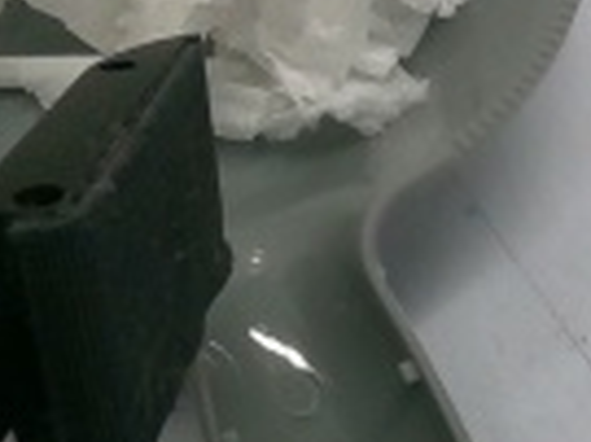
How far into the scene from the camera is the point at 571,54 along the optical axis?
17.2 cm

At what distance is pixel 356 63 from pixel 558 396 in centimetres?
6.1

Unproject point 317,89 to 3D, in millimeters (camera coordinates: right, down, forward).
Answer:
(4, -20, 147)

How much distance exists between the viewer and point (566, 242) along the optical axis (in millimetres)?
155

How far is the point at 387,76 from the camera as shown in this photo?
0.503ft

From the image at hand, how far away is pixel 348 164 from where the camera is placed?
148 millimetres

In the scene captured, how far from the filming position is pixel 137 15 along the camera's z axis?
0.517 feet

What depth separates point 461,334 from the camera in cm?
14.8

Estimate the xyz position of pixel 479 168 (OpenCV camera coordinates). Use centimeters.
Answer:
(3.2, -0.9, 16.0)

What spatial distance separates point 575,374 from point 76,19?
0.317 feet

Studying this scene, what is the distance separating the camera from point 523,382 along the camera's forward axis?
0.14m

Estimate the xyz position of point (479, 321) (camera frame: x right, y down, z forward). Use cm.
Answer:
(2.9, 1.6, 14.9)

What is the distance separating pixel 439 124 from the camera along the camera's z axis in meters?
0.15

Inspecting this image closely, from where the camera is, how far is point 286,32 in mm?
146
